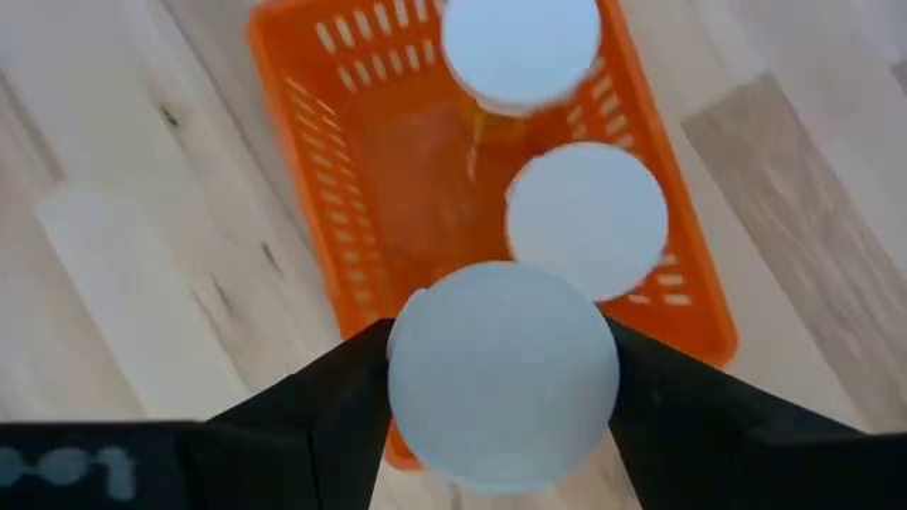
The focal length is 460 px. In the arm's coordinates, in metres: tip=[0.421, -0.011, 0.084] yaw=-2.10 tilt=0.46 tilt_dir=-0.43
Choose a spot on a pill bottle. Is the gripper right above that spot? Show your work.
Pill bottle: at (499, 376)
Where the gripper would land: (499, 339)
Gap right in the image ≈ -0.001 m
Gap up in the image ≈ -0.005 m
Image right, in the arm's axes = (cos(yaw), sin(yaw)) = (cos(-2.10), sin(-2.10)) = (-0.505, -0.863)
Image up, in the arm's axes = (-sin(yaw), cos(yaw)) = (0.863, -0.505)
Move = gap right · image right + gap up · image up = -0.001 · (-0.505, -0.863) + (-0.005) · (0.863, -0.505) = (-0.004, 0.003) m
New position = tip + move = (0.421, -0.011) + (-0.004, 0.003) = (0.417, -0.008) m
Distance to move = √((-0.004)² + 0.003²) = 0.005 m
Lined up (within 0.02 m)? 0.005 < 0.02, so yes
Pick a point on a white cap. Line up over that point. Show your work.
White cap: at (424, 353)
Where the gripper would land: (499, 339)
Gap right in the image ≈ -0.015 m
Gap up in the image ≈ -0.001 m
Image right, in the arm's axes = (cos(yaw), sin(yaw)) = (cos(-2.10), sin(-2.10)) = (-0.505, -0.863)
Image up, in the arm's axes = (-sin(yaw), cos(yaw)) = (0.863, -0.505)
Move = gap right · image right + gap up · image up = -0.015 · (-0.505, -0.863) + (-0.001) · (0.863, -0.505) = (0.007, 0.013) m
New position = tip + move = (0.421, -0.011) + (0.007, 0.013) = (0.428, 0.002) m
Distance to move = √(0.007² + 0.013²) = 0.015 m
Lined up before the move (within 0.02 m)? 0.015 < 0.02, so yes
